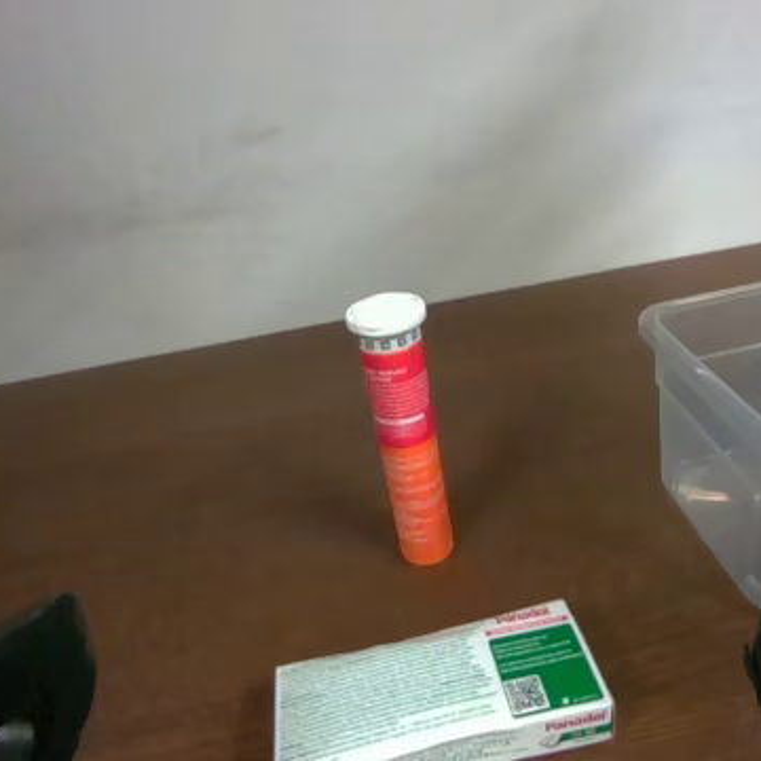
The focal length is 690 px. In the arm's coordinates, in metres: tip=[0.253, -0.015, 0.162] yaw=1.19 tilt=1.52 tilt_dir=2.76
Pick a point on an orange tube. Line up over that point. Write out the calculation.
Orange tube: at (409, 432)
Spot straight below the gripper: below the image
Offset right in the image ≈ -0.020 m
Offset up in the image ≈ 0.192 m
Image right, in the arm's axes = (cos(yaw), sin(yaw)) = (cos(1.19), sin(1.19)) = (0.372, 0.928)
Image up, in the arm's axes = (-sin(yaw), cos(yaw)) = (-0.928, 0.372)
Move = offset right · image right + offset up · image up = -0.020 · (0.372, 0.928) + 0.192 · (-0.928, 0.372) = (-0.186, 0.053) m
Goal = tip + move = (0.253, -0.015) + (-0.186, 0.053) = (0.067, 0.038) m
Length of the move = √((-0.186)² + 0.053²) = 0.193 m
Lined up to begin with (within 0.02 m)? 0.193 ≥ 0.02, so no
